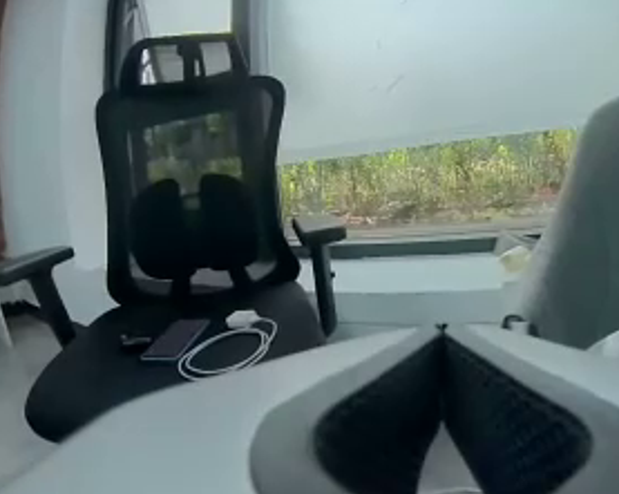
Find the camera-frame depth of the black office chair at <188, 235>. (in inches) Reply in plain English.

Maybe 36.3 inches.

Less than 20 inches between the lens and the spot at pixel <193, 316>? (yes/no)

No

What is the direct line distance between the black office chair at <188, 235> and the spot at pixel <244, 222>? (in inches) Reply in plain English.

~6.0 inches

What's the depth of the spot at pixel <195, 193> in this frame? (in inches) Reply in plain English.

About 35.8 inches.

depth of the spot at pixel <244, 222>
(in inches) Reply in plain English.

Estimated at 35.7 inches.

